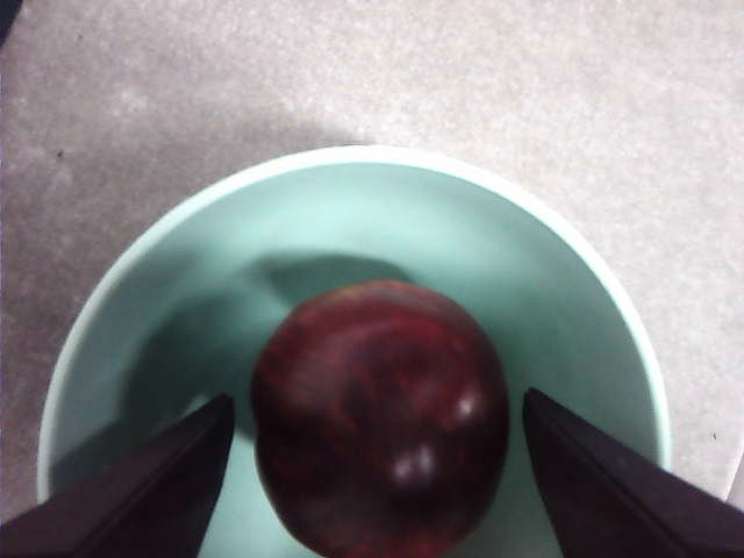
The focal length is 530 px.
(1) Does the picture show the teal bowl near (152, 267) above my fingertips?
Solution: Yes
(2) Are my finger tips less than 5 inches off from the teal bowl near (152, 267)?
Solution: Yes
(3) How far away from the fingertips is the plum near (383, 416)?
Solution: About 1.1 inches
